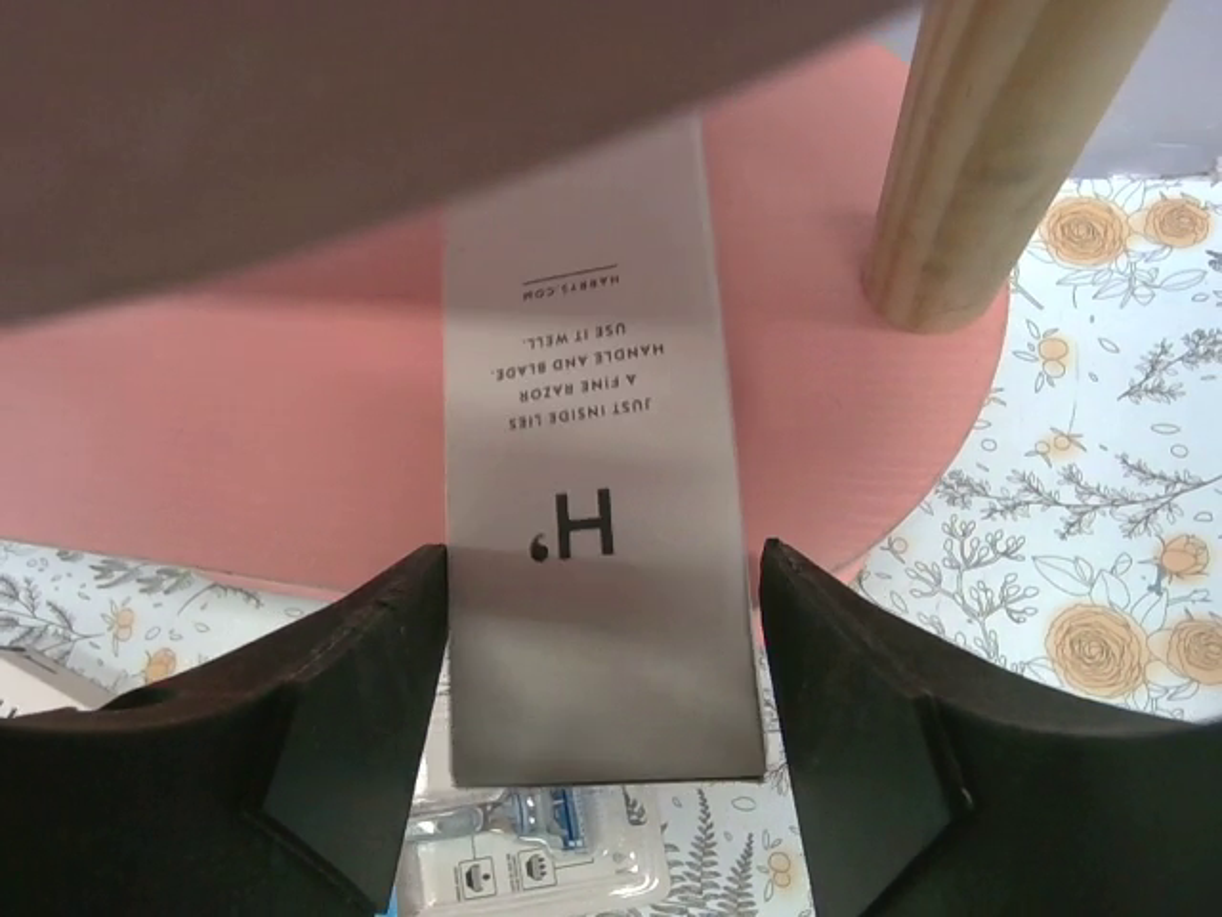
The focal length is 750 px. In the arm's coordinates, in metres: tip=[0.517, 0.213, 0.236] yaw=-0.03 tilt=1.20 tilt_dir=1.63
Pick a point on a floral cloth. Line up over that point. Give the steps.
Floral cloth: at (1062, 553)
Spot straight below the gripper: (604, 563)
Gap right in the image ~ 0.157 m
Gap up in the image ~ 0.041 m
Image right, in the arm's axes = (cos(yaw), sin(yaw)) = (cos(-0.03), sin(-0.03)) = (1.000, -0.030)
Image up, in the arm's axes = (-sin(yaw), cos(yaw)) = (0.030, 1.000)
Move = gap right * image right + gap up * image up = 0.157 * (1.000, -0.030) + 0.041 * (0.030, 1.000) = (0.158, 0.036) m
Target = tip + move = (0.517, 0.213) + (0.158, 0.036) = (0.675, 0.249) m
Distance to move = sqrt(0.158**2 + 0.036**2) = 0.162 m
Already lined up (within 0.02 m)? 0.162 >= 0.02, so no
